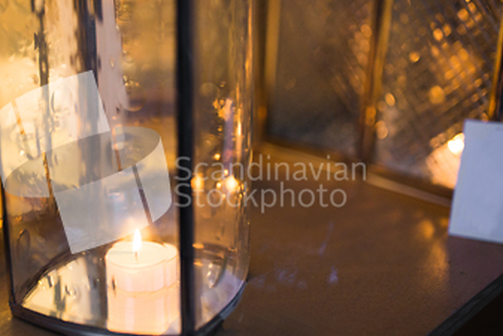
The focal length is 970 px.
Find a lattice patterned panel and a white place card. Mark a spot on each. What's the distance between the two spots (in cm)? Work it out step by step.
Lattice patterned panel: at (438, 51), depth: about 71.3 cm
White place card: at (493, 182), depth: about 64.9 cm
Gap in the image plane: about 9.8 cm
Depth gap = 71.3 - 64.9 = 6.4 cm
Distance = sqrt(gap in the image plane^2 + depth gap^2) = sqrt(9.8^2 + 6.4^2) = 11.7 cm
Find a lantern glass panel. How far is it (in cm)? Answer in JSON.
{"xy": [321, 38], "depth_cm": 80.5}
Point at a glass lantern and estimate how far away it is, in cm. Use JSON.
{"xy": [121, 126], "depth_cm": 52.5}
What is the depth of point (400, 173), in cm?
74.8
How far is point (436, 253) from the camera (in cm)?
63.7
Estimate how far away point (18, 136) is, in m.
0.532
